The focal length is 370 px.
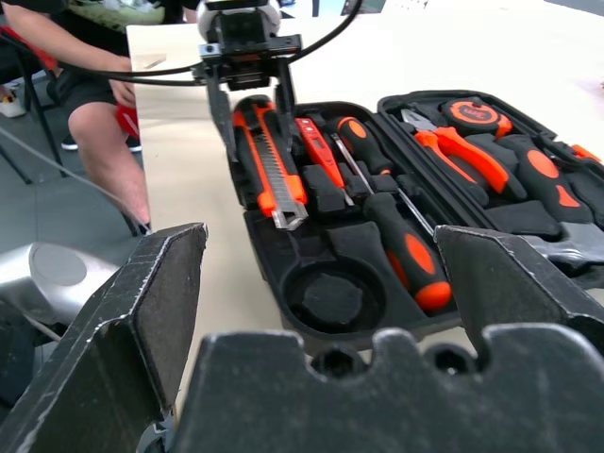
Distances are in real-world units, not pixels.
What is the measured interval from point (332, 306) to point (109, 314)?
16.6 centimetres

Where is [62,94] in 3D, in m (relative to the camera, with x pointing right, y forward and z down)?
(-0.570, 0.904, -0.318)

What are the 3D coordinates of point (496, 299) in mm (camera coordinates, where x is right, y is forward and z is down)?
(40, 73, 15)

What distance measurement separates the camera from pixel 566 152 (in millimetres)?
317

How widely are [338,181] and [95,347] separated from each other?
245 millimetres

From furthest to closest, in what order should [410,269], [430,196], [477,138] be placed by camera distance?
[477,138] > [430,196] > [410,269]

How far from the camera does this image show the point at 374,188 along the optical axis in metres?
0.283

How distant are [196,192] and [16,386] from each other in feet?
0.674

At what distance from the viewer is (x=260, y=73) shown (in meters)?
0.282

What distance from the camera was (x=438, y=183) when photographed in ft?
0.928

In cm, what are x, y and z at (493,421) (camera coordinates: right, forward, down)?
(2.2, 4.0, 2.1)

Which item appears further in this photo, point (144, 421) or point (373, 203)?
point (373, 203)

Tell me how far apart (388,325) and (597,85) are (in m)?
0.569

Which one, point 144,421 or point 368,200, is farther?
point 368,200

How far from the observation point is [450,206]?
26.3 centimetres

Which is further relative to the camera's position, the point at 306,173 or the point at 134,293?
the point at 306,173

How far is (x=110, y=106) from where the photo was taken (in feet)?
2.938

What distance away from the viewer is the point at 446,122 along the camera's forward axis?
36.5 cm

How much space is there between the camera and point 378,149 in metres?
0.320

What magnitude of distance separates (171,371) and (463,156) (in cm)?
31.2

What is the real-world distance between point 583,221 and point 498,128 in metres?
0.127

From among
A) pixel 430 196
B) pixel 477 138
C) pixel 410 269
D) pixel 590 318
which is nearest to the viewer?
pixel 590 318

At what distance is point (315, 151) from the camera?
0.310 meters
